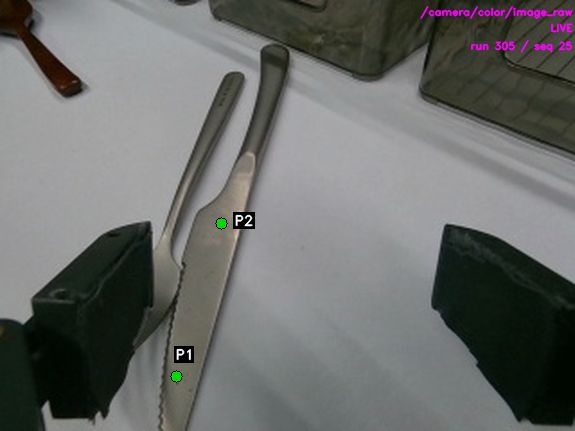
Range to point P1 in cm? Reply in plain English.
The camera is 12.4 cm from point P1.
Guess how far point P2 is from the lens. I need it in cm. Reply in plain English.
Approximately 16.3 cm.
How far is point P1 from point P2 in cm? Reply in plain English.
approx 6.3 cm
